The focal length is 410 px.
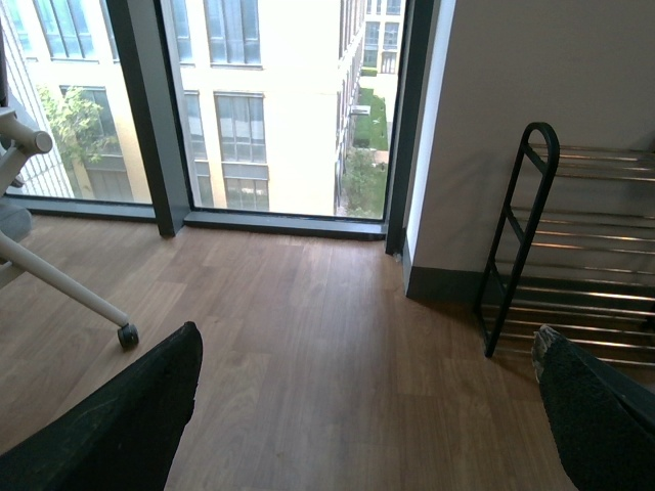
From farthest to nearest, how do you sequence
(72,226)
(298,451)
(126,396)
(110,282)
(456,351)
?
(72,226)
(110,282)
(456,351)
(298,451)
(126,396)

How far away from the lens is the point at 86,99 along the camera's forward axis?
128.2 centimetres

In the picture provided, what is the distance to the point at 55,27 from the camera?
1.175 metres

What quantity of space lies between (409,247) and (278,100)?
1.961 ft

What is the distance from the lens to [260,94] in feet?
4.033

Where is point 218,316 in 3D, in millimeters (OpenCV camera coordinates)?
(-265, 160, 994)

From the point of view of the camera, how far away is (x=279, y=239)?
1.300 meters

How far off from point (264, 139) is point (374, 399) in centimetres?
87.7

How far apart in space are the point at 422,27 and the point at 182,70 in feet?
2.392

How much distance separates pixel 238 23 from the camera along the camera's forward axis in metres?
1.119

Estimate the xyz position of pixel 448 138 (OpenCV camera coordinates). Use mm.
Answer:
(240, -222, 806)

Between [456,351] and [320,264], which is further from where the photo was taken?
[320,264]

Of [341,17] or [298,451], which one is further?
[341,17]

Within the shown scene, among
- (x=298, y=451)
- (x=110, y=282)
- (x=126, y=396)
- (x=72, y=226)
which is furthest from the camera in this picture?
(x=72, y=226)

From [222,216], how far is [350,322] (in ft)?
2.219

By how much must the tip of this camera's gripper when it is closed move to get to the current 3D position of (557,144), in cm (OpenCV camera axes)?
(33.1, -17.8, 49.7)

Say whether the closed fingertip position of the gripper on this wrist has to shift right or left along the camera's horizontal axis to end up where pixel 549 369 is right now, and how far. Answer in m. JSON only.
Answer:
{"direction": "right", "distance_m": 0.040}

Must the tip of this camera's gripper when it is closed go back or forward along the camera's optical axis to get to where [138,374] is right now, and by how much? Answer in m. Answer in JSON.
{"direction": "back", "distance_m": 0.025}

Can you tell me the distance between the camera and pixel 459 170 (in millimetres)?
836

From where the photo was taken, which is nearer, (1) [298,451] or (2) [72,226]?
(1) [298,451]

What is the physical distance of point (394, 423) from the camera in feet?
2.437

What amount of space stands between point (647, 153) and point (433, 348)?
546 millimetres

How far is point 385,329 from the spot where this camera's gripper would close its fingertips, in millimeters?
873

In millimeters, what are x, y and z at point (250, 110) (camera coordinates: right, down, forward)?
(-239, -433, 1262)

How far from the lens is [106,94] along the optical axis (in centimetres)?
125.8

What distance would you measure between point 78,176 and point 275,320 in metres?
0.998

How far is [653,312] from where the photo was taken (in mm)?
899
